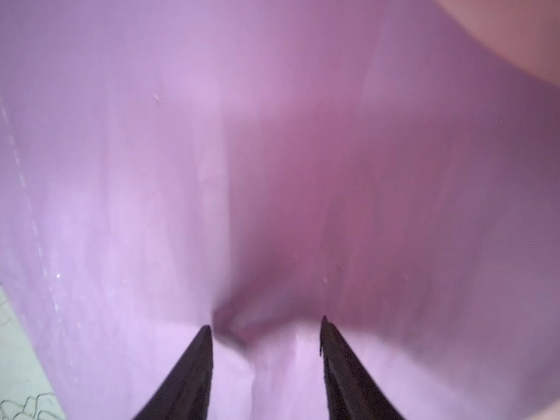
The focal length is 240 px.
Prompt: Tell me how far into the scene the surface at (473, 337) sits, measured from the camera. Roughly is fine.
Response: 11 cm or so.

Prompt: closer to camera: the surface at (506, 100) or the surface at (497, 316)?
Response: Going with the surface at (506, 100).

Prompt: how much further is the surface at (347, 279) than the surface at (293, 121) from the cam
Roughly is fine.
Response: Roughly 2 cm.

